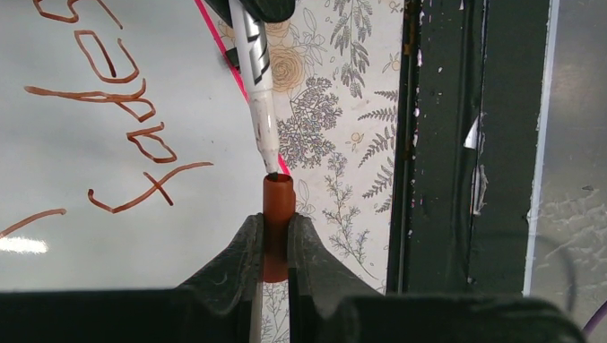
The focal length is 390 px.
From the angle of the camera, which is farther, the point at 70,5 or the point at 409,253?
the point at 409,253

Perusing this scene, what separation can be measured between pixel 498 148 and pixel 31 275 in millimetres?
376

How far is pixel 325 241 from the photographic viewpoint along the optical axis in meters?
0.366

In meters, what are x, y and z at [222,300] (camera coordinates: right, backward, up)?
(-0.015, -0.068, -0.023)

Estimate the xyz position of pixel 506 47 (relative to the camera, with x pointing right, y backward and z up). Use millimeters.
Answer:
(184, -358, 113)

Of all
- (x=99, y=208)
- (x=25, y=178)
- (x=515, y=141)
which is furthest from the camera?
(x=515, y=141)

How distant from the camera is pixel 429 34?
350 millimetres

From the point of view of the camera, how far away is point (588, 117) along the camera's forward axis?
0.376 metres

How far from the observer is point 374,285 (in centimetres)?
37.8

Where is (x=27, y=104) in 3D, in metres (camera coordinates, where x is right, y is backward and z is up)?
(-0.145, -0.194, 0.035)

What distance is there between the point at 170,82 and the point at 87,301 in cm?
25.3

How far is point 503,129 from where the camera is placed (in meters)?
0.368

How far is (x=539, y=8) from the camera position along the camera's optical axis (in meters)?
0.356

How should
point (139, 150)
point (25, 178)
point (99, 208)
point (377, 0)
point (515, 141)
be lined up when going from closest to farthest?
point (25, 178) < point (99, 208) < point (139, 150) < point (377, 0) < point (515, 141)

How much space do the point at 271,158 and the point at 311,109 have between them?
0.219m

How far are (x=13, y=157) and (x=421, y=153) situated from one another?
1.023ft

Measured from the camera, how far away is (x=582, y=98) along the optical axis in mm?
373

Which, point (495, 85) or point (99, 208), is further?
point (495, 85)

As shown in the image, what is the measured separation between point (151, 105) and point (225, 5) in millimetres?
147

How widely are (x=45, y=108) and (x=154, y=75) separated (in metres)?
0.074

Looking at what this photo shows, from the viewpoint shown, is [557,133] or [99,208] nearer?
[99,208]

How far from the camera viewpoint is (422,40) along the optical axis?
0.350 m

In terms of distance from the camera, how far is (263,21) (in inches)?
4.69
